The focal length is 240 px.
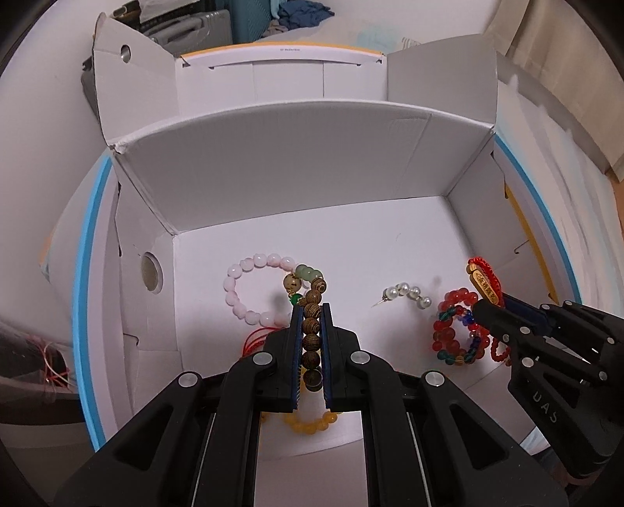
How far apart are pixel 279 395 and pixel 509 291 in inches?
10.03

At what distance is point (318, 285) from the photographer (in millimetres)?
130

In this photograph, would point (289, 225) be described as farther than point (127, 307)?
Yes

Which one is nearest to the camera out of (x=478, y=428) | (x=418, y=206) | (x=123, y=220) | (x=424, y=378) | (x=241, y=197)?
(x=478, y=428)

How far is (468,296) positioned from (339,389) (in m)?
0.207

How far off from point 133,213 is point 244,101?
0.829 ft

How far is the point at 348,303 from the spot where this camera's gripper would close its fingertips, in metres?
0.079

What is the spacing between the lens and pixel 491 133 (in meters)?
0.168

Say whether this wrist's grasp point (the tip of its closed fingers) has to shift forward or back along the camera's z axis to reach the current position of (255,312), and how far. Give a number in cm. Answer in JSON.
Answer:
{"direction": "forward", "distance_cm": 6.0}

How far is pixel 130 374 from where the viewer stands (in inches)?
3.75

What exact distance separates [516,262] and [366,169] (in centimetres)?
18.1

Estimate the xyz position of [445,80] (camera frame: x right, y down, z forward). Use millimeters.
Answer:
(170, -221, 205)

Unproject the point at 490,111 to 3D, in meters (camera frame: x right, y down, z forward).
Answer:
(0.187, -0.151, 0.162)

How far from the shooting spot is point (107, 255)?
0.322 feet

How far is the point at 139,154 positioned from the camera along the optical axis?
119 mm

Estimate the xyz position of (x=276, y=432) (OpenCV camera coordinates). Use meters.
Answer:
(-0.027, 0.141, 0.153)

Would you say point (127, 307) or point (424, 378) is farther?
point (127, 307)

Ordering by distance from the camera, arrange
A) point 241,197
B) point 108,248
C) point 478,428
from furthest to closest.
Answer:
point 241,197 → point 108,248 → point 478,428

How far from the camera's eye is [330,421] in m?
0.158

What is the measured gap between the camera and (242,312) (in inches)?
7.40

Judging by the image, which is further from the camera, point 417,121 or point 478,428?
point 417,121

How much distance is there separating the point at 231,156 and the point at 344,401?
0.523 feet

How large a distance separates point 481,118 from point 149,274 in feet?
1.143

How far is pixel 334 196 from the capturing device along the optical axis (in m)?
0.226

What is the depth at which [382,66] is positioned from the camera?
0.301 m

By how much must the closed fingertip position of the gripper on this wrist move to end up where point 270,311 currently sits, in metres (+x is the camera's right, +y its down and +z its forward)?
(-0.033, 0.010, 0.061)

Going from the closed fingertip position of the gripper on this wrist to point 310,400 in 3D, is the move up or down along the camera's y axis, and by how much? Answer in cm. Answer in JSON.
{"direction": "down", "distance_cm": 8.0}
